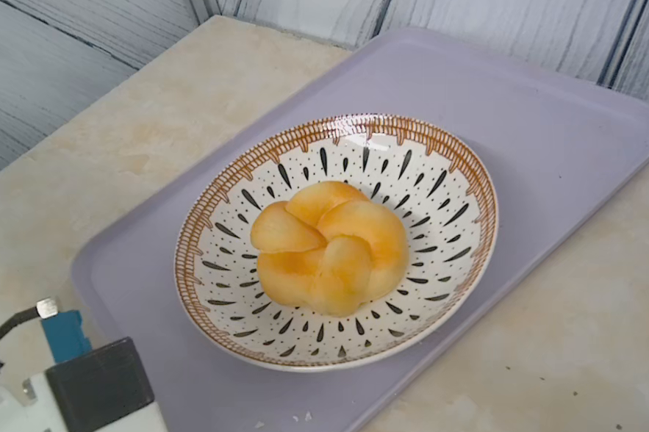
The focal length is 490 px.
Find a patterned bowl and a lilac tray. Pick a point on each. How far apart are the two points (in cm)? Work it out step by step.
Patterned bowl: pixel (415, 170), depth ≈ 33.3 cm
Lilac tray: pixel (562, 139), depth ≈ 33.9 cm
Offset across the image ≈ 10.5 cm
Depth offset = 33.9 - 33.3 = 0.6 cm
Distance = √(offset across the image² + depth offset²) = √(10.5² + 0.6²) = 10.5 cm
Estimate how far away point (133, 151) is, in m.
0.475
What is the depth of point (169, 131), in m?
0.480
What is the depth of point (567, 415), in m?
0.242
